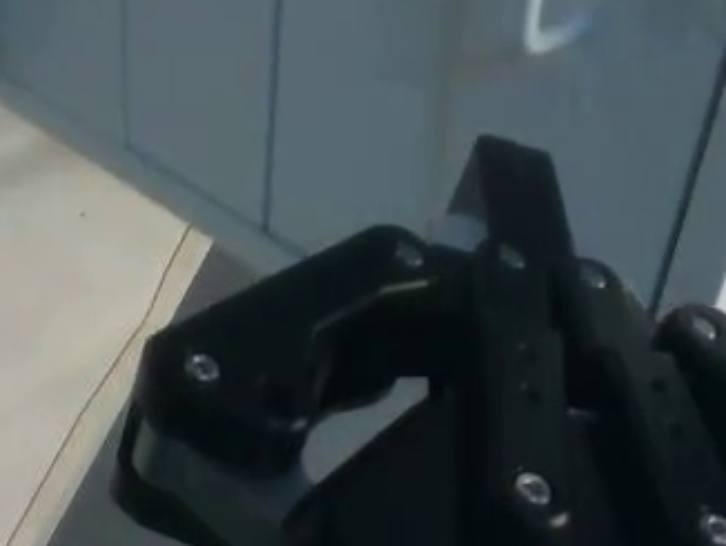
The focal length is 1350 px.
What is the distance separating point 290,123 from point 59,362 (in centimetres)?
30.9

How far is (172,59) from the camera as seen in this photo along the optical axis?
1.588 feet

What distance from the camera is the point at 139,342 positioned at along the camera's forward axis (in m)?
0.75

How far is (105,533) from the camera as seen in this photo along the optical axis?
1505 millimetres

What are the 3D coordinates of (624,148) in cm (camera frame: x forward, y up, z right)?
(35.2, 3.1, 6.6)

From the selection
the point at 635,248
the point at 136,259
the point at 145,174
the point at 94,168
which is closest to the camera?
the point at 635,248

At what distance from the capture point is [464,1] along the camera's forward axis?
37.0 cm

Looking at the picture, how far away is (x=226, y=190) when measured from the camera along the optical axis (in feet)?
1.61

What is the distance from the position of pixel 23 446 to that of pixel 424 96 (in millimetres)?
401

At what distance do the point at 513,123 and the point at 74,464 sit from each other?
0.46 meters

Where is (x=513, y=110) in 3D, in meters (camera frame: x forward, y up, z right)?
(0.374, 0.044, 0.041)

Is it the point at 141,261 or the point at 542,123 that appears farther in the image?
the point at 141,261

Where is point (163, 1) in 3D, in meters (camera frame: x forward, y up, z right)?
(0.473, 0.092, -0.068)

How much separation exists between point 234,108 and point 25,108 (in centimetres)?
14.7

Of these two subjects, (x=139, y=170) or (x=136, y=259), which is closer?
(x=139, y=170)

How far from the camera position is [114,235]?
698 millimetres

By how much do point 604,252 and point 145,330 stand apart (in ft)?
1.40

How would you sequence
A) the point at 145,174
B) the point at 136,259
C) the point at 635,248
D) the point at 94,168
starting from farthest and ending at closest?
the point at 136,259 → the point at 94,168 → the point at 145,174 → the point at 635,248

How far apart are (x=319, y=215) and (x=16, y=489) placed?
349 mm

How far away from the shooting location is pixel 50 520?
76.2 centimetres

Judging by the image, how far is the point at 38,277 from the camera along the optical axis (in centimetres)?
66.8

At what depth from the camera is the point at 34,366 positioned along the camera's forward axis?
69.3cm

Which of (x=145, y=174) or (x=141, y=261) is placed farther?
(x=141, y=261)
